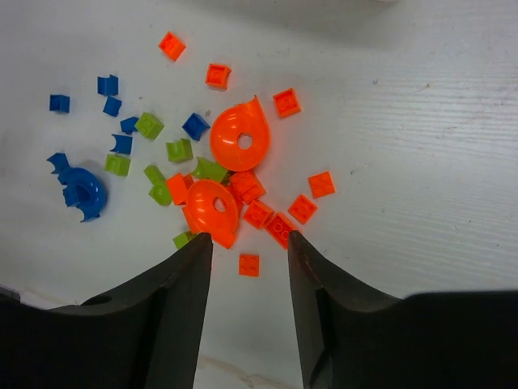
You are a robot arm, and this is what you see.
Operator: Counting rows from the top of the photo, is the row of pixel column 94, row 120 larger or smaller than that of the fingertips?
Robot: Smaller
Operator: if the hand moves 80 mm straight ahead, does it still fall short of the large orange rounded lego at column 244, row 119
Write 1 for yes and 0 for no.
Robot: 1
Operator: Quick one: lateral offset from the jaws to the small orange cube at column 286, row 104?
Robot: Right: 25 mm
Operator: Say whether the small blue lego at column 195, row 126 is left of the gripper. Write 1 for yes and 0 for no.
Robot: 1
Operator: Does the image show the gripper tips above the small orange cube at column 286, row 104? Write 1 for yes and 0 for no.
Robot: 0
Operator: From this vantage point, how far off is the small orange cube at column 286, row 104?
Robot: 231 mm
